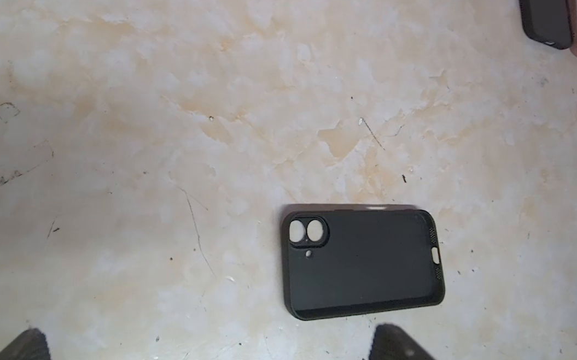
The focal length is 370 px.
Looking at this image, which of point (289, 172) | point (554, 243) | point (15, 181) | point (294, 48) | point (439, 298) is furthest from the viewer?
point (554, 243)

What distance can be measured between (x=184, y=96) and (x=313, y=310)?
7.13 inches

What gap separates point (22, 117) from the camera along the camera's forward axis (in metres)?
0.210

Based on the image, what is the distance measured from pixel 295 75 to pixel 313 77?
0.018 m

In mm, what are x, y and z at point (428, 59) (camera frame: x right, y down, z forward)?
(138, -118, 410)

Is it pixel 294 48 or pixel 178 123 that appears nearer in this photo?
pixel 178 123

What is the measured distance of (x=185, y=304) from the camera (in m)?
0.250

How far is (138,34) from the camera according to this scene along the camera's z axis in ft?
0.843

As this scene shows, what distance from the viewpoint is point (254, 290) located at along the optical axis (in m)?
0.278

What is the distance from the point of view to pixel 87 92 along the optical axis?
23.3 centimetres

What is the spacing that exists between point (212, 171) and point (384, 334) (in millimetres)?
194

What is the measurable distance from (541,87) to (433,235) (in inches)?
10.08

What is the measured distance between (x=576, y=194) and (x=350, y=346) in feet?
1.085

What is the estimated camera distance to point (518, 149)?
45.1 centimetres

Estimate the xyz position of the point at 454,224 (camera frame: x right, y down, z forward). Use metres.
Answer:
(0.147, 0.036, 0.388)

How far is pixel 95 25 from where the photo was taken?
241 mm

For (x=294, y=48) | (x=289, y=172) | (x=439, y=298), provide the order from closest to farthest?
(x=289, y=172) < (x=294, y=48) < (x=439, y=298)

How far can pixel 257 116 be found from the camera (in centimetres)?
30.0

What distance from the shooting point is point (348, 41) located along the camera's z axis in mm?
361

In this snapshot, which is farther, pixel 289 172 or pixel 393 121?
pixel 393 121

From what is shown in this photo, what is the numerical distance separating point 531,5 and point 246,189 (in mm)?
434

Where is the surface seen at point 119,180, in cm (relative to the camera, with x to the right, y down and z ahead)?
(-11.7, 0.1, 23.7)
